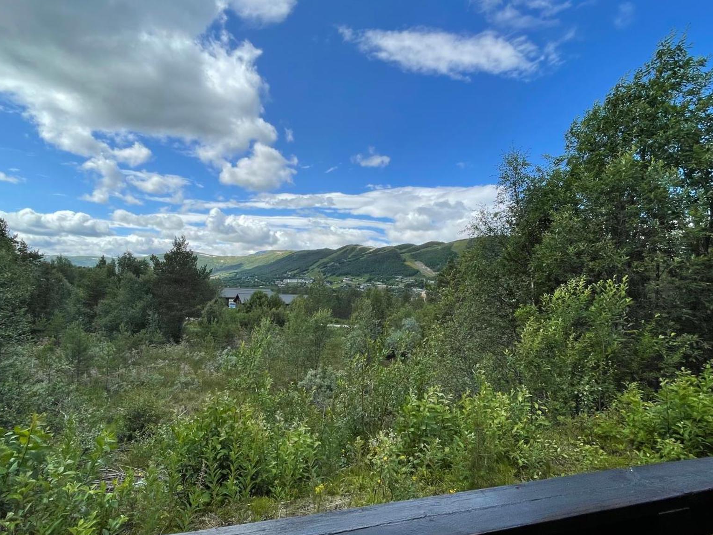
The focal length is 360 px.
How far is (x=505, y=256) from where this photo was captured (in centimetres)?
893

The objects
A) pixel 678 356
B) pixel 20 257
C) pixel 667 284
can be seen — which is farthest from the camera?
pixel 20 257

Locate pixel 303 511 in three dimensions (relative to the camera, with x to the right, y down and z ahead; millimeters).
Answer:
(-384, 1731, 2399)

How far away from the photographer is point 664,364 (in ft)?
15.1

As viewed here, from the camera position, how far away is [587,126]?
9563 millimetres

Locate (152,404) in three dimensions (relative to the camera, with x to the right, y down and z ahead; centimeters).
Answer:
(-537, 362, 884)

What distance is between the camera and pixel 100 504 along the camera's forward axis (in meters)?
2.01

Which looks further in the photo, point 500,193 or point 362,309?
point 362,309

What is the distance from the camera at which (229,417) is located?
304 centimetres

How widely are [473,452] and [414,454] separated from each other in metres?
0.50

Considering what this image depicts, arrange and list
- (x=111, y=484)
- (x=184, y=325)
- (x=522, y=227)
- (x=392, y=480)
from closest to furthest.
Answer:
(x=392, y=480), (x=111, y=484), (x=522, y=227), (x=184, y=325)

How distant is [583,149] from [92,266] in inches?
1342

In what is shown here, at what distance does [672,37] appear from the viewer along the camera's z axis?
27.4 ft

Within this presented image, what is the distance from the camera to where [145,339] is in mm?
19603

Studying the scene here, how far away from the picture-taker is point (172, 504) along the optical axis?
2.34 m

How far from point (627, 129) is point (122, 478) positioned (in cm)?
1125

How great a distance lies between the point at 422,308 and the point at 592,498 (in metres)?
22.8

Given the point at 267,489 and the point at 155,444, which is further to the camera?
the point at 155,444

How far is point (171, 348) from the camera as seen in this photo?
1915cm

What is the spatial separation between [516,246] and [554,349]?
16.1 feet

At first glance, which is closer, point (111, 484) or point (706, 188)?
point (111, 484)

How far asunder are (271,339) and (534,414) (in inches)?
288

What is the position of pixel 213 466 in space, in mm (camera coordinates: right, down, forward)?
(-1121, 1566, 2630)
